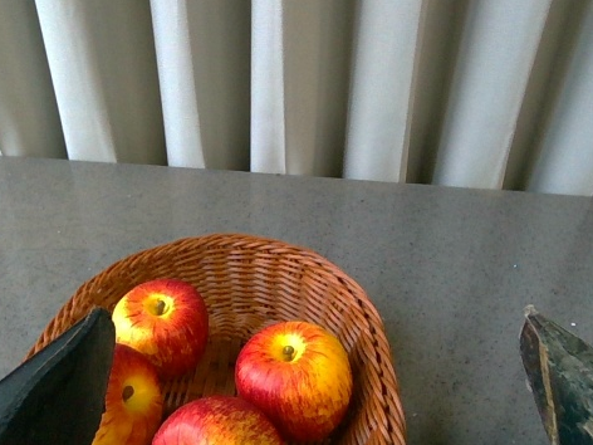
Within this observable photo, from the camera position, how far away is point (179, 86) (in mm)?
614

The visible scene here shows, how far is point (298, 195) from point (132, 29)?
0.30 m

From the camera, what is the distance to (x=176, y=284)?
0.37 m

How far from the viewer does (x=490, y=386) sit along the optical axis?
405 millimetres

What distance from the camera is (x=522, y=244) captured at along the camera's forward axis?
1.905ft

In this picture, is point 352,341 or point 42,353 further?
point 352,341

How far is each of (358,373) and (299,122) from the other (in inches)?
15.04

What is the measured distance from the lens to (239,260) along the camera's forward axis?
17.01 inches

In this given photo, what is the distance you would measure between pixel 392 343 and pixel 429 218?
0.756 ft

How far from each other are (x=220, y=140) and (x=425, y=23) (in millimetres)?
294

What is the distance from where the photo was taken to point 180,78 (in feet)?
2.00

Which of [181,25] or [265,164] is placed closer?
[181,25]

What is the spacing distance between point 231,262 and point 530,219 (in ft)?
1.31

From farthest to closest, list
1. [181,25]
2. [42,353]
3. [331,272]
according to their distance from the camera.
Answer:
[181,25] > [331,272] > [42,353]

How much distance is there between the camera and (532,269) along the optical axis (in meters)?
0.54

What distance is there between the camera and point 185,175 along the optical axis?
687 millimetres

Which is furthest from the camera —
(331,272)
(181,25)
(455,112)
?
(455,112)

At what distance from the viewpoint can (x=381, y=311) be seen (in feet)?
1.54

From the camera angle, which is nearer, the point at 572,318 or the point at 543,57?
the point at 572,318

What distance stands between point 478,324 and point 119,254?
1.191ft

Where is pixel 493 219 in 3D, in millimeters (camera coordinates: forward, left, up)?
(628, -240, 4)

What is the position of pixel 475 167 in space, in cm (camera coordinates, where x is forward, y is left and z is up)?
(66.7, -23.3, 7.2)

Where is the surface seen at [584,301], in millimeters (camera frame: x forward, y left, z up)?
(501, -280, -76)
